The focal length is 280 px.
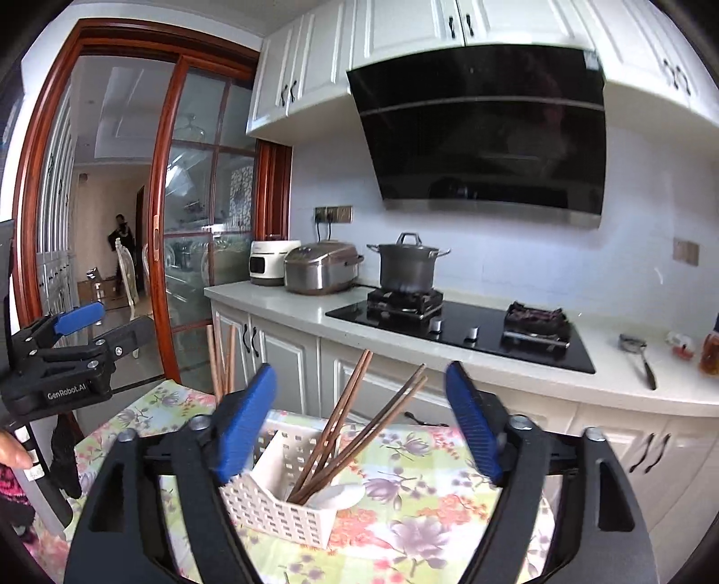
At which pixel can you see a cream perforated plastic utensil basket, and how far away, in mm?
(274, 508), 211 mm

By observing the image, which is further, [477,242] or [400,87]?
[477,242]

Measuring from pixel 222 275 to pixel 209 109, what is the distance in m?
1.017

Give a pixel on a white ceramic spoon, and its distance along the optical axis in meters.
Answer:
[342, 494], 0.203 meters

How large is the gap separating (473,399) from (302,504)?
255 mm

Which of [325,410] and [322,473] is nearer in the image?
[322,473]

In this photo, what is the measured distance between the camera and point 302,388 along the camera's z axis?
0.945 metres

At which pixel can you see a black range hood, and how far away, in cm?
(485,126), 72.6 cm

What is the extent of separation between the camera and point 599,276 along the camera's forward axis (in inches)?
30.78

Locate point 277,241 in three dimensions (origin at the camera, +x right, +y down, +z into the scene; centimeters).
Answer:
(-40.6, -27.0, 128.6)

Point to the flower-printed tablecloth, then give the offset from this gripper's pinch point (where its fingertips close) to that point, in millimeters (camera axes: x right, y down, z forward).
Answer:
(418, 499), offset (81, 255, 187)

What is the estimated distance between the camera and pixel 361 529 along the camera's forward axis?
0.265 meters

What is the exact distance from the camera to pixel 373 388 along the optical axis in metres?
0.751

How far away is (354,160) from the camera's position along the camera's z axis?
132.2 cm

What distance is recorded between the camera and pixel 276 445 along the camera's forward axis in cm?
26.5

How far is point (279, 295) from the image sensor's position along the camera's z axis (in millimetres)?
1142

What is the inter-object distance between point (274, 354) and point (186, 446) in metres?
0.994

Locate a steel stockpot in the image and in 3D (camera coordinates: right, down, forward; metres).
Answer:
[407, 267], at (0.148, -0.093, 0.879)

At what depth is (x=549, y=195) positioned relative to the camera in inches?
29.64

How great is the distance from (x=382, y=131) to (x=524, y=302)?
0.878 meters

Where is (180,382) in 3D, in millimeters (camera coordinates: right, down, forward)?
(-1008, 476, 1257)

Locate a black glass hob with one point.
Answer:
(468, 333)

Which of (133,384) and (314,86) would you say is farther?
(133,384)
